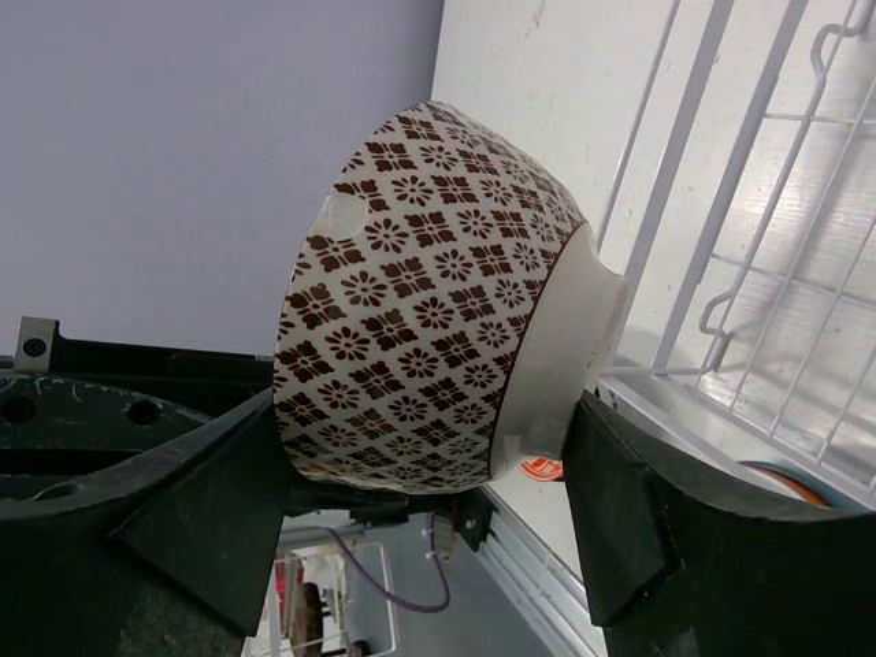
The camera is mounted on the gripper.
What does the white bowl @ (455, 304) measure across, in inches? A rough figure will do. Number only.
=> 3
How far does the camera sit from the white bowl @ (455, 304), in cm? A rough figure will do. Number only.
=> 11
